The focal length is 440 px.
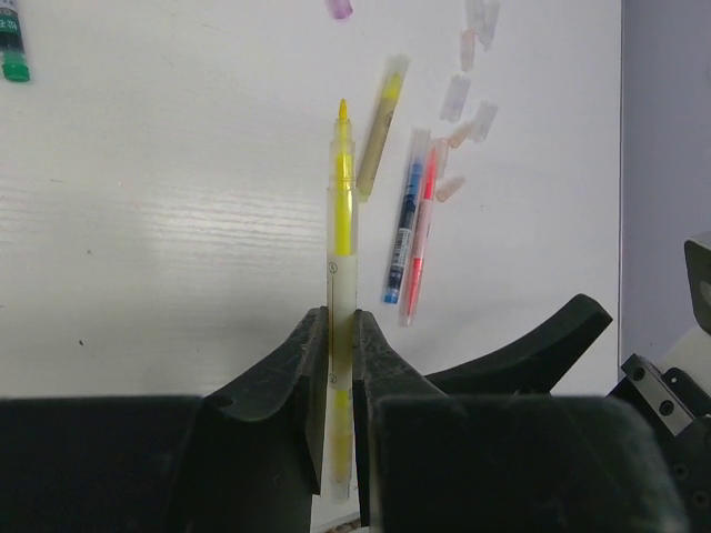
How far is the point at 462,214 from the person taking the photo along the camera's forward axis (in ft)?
1.25

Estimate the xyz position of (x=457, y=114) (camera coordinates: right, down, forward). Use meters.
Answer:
(0.086, -0.137, 0.376)

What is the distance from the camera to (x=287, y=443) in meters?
0.07

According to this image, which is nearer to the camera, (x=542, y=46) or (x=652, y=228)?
(x=542, y=46)

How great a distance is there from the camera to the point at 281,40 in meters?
0.28

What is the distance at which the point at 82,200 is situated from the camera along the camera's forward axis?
0.695ft

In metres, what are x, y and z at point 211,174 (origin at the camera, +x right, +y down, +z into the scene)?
(-0.085, -0.056, 0.250)

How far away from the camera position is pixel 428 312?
35.5 cm

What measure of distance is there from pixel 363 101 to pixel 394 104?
2.6cm

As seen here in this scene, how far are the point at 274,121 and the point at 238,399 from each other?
0.763ft

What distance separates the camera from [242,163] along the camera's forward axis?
0.26 metres

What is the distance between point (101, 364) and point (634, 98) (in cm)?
72.3

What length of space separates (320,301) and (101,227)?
13.6cm

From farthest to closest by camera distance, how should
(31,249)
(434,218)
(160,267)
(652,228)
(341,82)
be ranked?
(652,228)
(434,218)
(341,82)
(160,267)
(31,249)

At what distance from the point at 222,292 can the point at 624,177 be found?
2.021ft

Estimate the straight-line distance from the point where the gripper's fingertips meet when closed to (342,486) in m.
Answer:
0.07

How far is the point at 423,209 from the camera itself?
0.35m

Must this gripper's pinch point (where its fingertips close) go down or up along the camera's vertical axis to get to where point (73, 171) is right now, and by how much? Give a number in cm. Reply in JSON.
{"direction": "up", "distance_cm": 6.6}

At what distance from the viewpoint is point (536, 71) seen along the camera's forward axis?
45.0 cm

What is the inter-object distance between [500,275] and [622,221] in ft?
0.92

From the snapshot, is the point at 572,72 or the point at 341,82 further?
the point at 572,72

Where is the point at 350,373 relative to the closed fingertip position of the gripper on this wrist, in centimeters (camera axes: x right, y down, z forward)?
(0.3, 1.9, 0.2)

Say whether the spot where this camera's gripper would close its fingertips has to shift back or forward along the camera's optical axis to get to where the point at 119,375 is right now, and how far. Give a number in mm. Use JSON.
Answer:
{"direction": "forward", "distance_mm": 72}

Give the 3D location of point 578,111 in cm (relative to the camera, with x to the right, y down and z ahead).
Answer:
(25.6, -18.8, 50.3)

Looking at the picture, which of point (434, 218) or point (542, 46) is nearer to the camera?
point (434, 218)

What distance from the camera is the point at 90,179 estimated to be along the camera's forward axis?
0.701 ft

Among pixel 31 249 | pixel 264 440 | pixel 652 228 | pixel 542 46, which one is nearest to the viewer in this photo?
pixel 264 440
